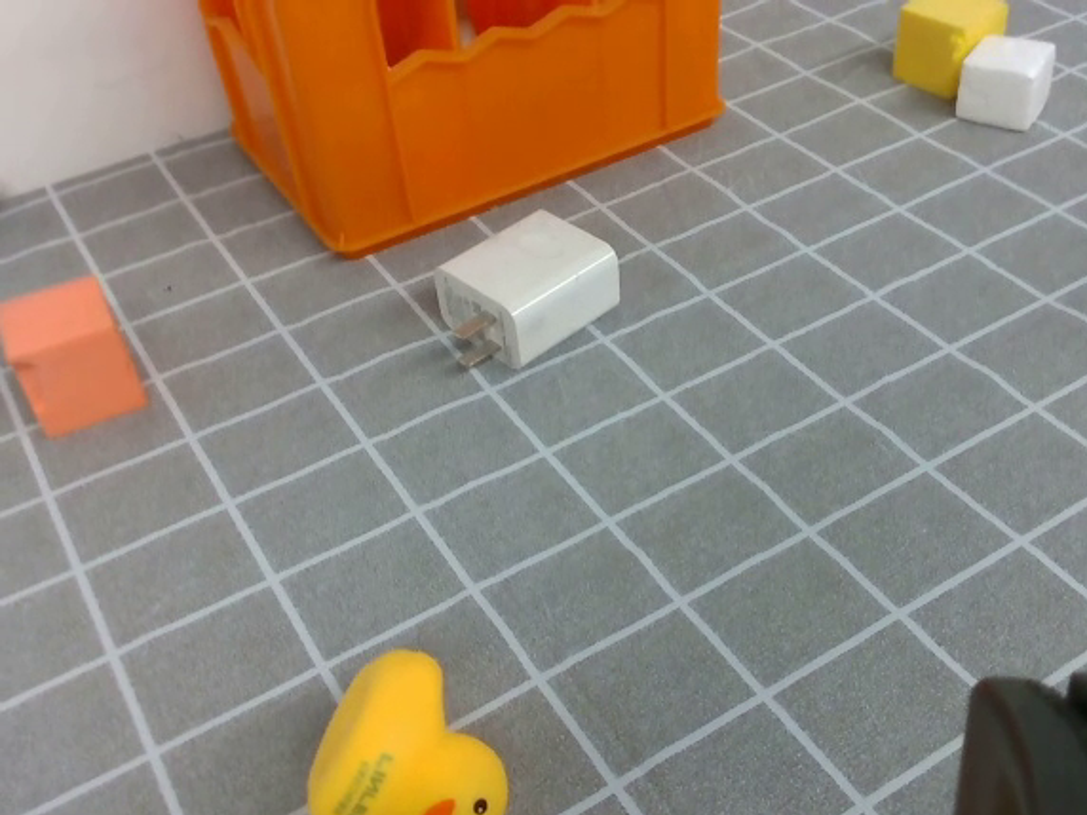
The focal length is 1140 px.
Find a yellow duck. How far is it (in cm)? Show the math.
Location: (407, 777)
Edge pixels: (325, 734), (504, 772)
Apparent size = sqrt((504 - 325)^2 + (772 - 734)^2) = 183 px
Real size ≈ 4.4 cm
Distance = focal length * real size / apparent size = 1140 * 4.4 / 183 = 27.4 cm
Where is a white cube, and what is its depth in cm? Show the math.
Location: (1008, 71)
Edge pixels: (961, 74), (1047, 89)
Apparent size = sqrt((1047 - 961)^2 + (89 - 74)^2) = 87 px
Real size ≈ 3.8 cm
Distance = focal length * real size / apparent size = 1140 * 3.8 / 87 = 49.8 cm
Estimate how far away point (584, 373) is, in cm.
42.1
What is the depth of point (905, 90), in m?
0.567
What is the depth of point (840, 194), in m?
0.501
